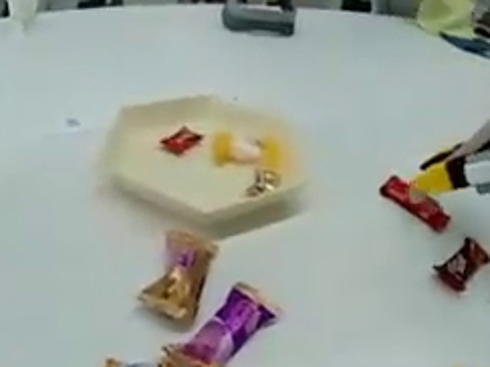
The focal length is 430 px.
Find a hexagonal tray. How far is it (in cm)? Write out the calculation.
Pixel: (188, 186)
Edges: (103, 161), (299, 161)
Size in the image = 299 - 103 = 196 px
Actual size ≈ 22.3 cm
Depth = focal length · actual size / size in the image = 430 · 22.3 / 196 = 48.9 cm
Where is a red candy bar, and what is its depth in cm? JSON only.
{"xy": [426, 210], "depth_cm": 45.6}
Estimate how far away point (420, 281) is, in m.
0.37
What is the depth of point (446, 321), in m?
0.33
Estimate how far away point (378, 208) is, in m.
0.47
